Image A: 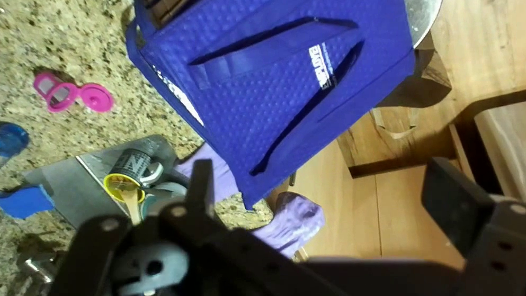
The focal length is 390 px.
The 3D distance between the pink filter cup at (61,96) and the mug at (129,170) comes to 6.5 in.
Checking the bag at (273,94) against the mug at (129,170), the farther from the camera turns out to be the mug.
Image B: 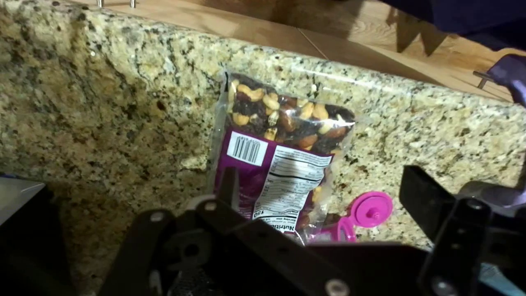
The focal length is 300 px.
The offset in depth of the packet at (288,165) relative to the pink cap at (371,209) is -3.2 in.
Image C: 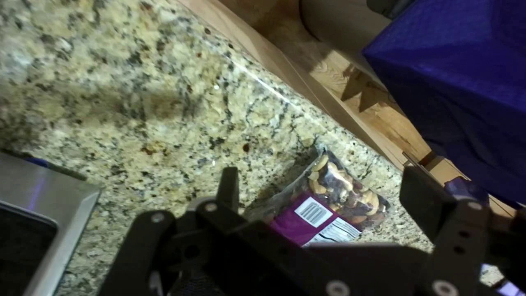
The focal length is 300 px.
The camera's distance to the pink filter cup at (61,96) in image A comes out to 23.1 in.
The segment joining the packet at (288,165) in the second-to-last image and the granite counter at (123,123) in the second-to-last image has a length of 7.1 in.
